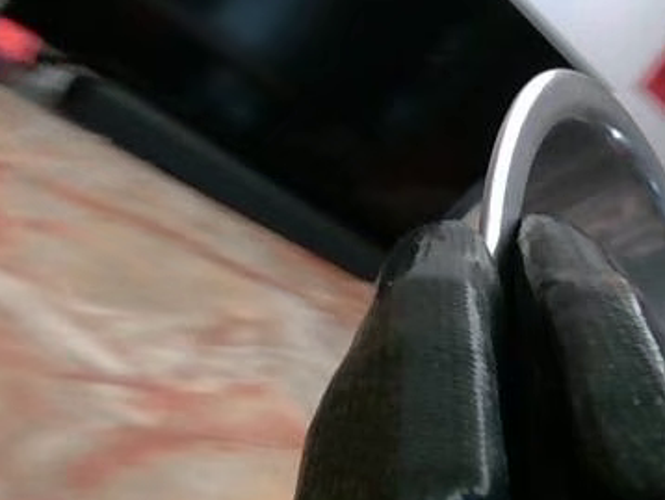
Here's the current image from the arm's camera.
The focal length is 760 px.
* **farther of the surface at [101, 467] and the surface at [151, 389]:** surface at [151, 389]
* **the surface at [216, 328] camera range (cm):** 69.3
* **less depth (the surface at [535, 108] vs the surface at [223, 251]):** surface at [535, 108]
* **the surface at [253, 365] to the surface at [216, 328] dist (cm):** 5.2
